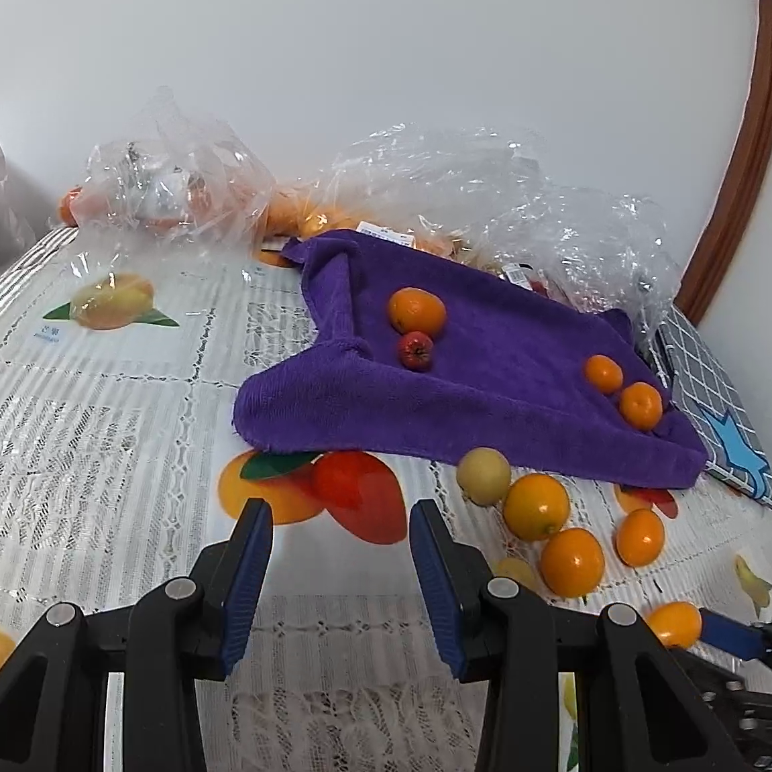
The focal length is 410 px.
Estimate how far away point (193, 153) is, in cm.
28.2
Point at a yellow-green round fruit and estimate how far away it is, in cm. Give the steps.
Pixel: (483, 473)
Edge pixels: (483, 447), (483, 506)
Apparent span = 506 - 447 = 59 px
Real span ≈ 2.8 cm
Depth = focal length * real span / apparent span = 410 * 2.8 / 59 = 19.5 cm
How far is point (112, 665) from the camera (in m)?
0.063
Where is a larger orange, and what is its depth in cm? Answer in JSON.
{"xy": [573, 559], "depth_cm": 15.3}
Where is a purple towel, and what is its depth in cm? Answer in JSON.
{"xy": [506, 383], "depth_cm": 28.5}
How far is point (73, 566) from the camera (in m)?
0.115
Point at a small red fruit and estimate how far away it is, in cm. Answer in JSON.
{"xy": [416, 347], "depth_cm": 24.9}
